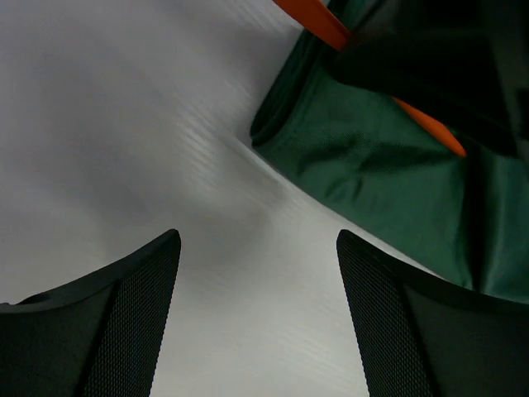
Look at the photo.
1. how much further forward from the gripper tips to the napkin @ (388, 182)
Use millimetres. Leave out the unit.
44
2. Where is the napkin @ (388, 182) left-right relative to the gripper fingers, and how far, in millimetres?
right by 74
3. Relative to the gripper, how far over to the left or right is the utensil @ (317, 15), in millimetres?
right by 22
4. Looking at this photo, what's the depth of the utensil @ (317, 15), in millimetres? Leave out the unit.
110
